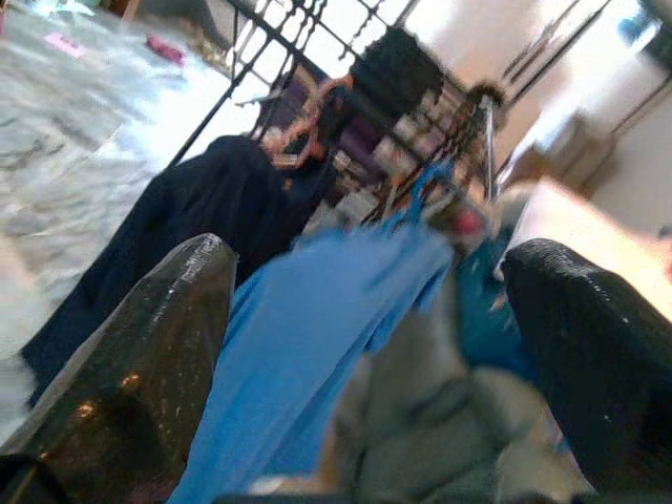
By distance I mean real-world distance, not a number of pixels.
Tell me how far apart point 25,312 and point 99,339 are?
1109 mm

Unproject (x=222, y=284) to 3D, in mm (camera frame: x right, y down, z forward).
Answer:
(-23, 8, 86)

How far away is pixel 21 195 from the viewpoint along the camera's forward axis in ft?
3.73

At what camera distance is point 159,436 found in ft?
0.21

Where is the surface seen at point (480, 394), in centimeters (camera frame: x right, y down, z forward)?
(31.1, 32.0, 91.8)

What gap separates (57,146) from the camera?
1.34 meters

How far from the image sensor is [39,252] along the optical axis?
3.475 ft

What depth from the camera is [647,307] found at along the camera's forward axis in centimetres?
6.8

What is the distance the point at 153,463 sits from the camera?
6.4 cm

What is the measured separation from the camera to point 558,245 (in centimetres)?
9.4

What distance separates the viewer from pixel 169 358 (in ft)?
0.21

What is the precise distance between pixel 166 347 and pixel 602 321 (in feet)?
0.23

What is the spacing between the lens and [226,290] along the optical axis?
0.297ft

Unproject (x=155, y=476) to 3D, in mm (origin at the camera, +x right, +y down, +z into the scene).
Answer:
(-28, 35, 65)
